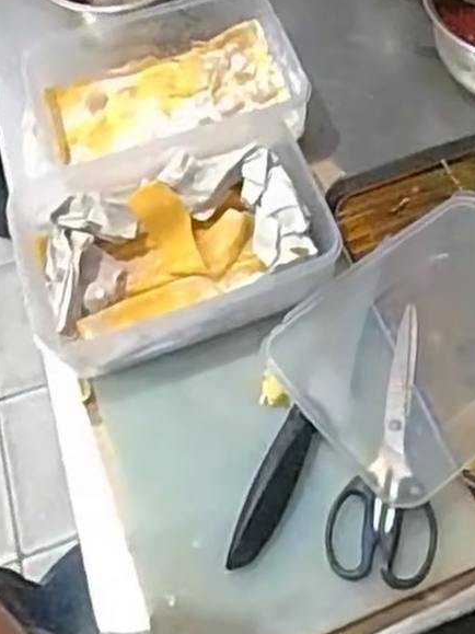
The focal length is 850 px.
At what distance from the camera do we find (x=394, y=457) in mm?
605

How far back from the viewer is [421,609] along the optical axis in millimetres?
584

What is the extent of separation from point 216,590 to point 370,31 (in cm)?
59.3

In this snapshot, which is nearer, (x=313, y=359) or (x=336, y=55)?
(x=313, y=359)

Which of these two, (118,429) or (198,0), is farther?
(198,0)

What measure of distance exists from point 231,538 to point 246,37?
0.48 metres

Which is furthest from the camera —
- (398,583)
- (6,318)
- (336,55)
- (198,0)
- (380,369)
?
(6,318)

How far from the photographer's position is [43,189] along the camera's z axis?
2.378 ft

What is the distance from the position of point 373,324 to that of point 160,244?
0.635ft

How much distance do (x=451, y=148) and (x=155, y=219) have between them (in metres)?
0.28

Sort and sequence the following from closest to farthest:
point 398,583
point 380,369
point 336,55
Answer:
1. point 398,583
2. point 380,369
3. point 336,55

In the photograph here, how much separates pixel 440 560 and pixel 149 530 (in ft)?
0.66

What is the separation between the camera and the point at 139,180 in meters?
0.72

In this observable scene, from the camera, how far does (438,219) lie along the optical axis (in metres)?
0.69

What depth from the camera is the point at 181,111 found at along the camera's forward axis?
0.79m

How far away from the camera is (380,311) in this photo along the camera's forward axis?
26.14 inches

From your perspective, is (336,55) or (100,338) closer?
(100,338)

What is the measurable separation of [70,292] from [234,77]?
0.923 ft

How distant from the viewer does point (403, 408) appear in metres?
0.62

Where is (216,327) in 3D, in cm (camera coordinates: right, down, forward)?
(-1.6, 0.8, 68.0)

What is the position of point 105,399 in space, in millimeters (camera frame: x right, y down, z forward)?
(-102, 62, 687)

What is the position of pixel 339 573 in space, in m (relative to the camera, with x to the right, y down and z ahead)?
(0.069, 0.170, 0.589)

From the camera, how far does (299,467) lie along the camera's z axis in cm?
62.1
